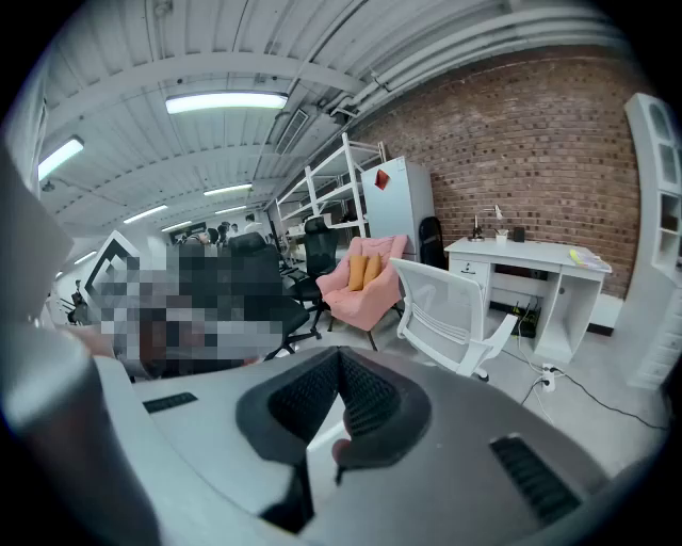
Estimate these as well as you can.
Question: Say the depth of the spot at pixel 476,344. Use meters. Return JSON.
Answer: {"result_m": 0.50}

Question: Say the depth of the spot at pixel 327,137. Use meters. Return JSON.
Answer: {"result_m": 2.28}

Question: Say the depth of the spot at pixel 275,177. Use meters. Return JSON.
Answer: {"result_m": 4.41}

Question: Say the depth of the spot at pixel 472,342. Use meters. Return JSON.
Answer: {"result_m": 0.51}

